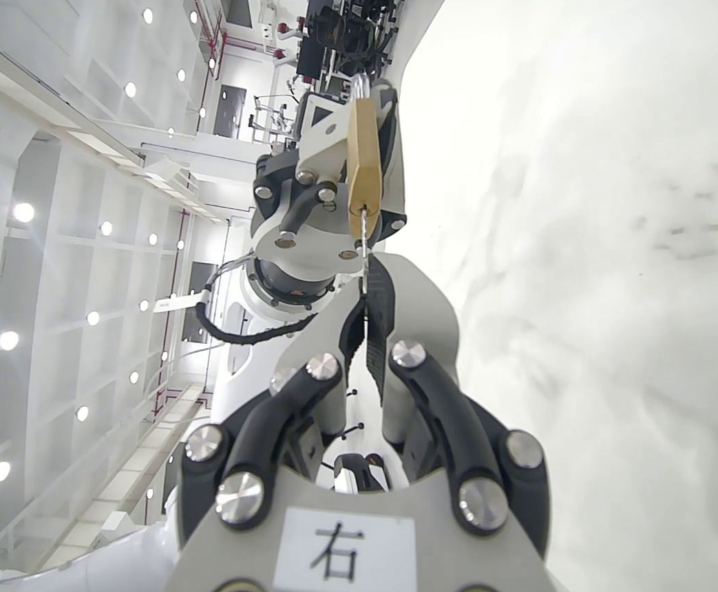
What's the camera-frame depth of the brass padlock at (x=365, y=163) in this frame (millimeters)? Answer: 112 mm
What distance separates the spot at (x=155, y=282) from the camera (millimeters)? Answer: 5583 mm
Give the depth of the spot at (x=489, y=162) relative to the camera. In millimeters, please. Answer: 300 mm
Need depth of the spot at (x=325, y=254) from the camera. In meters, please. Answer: 0.198 m
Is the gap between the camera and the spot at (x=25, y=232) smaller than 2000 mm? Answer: no
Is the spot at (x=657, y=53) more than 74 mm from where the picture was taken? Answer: yes
